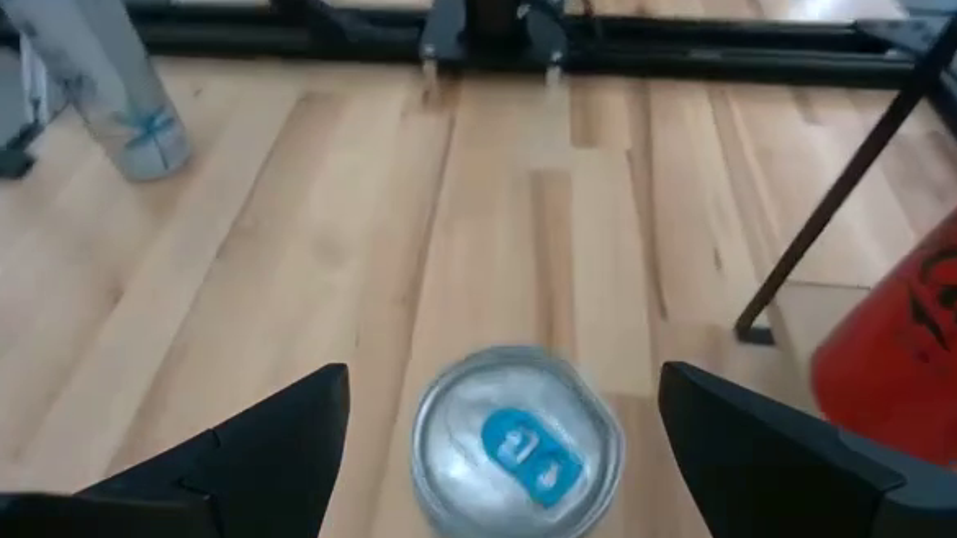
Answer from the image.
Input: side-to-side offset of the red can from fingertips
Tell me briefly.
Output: For the red can: 14.1 cm to the right.
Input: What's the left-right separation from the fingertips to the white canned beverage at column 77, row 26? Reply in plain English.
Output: Roughly 23.2 cm to the left for the white canned beverage at column 77, row 26.
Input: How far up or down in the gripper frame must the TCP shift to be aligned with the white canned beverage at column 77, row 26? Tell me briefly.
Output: Just 9.1 cm up.
